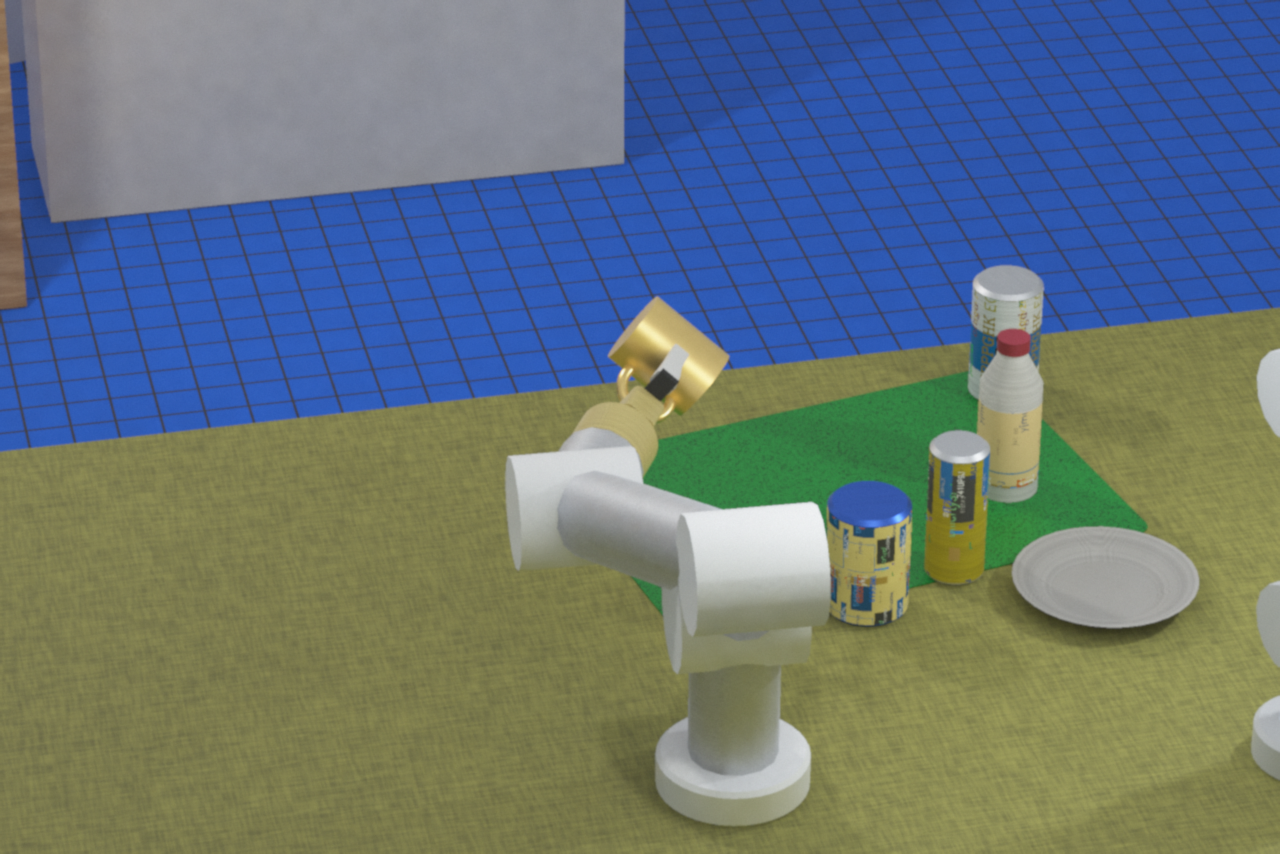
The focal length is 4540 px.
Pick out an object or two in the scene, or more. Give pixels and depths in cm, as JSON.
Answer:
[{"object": "plate", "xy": [1105, 577], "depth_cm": 404.1}]

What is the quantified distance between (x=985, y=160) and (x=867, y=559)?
221.9 cm

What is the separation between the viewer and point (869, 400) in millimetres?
4314

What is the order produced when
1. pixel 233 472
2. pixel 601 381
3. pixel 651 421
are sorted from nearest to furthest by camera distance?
pixel 651 421 < pixel 233 472 < pixel 601 381

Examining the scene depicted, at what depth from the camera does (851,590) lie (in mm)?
3957

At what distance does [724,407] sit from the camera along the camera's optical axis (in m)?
4.305

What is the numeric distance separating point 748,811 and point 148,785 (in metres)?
0.501

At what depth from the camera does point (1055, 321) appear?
18.740 feet

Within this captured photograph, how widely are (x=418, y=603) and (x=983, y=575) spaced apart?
50.5 cm

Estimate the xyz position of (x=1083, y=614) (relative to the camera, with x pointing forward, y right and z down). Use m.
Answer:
(3.989, 0.390, 0.165)

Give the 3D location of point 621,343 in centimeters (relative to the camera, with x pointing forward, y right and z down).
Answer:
(402.6, -1.6, -7.4)

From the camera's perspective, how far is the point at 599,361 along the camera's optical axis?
18.439 feet

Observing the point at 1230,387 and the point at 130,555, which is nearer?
the point at 130,555

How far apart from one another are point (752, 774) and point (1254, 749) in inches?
16.88

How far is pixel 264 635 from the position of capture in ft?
13.007

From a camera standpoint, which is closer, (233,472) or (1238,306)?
(233,472)

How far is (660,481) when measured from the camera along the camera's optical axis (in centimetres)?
418.6

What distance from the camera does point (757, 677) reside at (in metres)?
3.681
